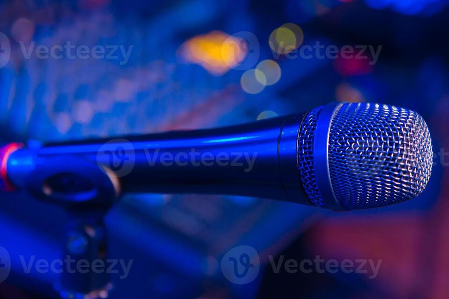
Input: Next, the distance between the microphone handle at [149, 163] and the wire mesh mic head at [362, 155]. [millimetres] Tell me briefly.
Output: My estimate is 100 millimeters.
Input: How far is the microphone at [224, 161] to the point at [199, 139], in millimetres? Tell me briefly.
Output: Straight line: 16 millimeters.
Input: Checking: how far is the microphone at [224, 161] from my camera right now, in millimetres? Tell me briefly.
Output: 247 millimeters or so.
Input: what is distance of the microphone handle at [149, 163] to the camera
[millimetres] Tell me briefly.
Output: Estimated at 257 millimeters.
